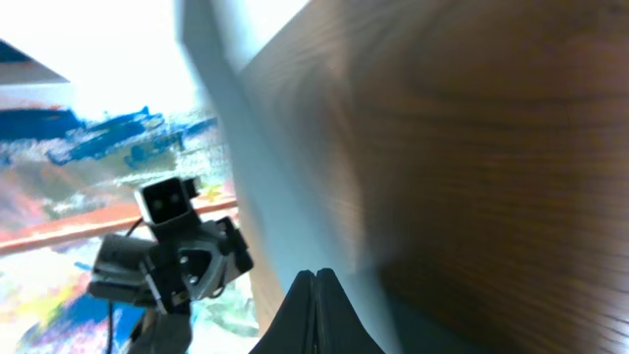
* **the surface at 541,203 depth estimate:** 15.5 centimeters.
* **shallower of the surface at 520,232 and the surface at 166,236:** The surface at 520,232.
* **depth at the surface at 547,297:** 15.9 centimeters.
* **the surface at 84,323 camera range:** 105.6 centimeters.
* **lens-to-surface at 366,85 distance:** 26.8 centimeters.
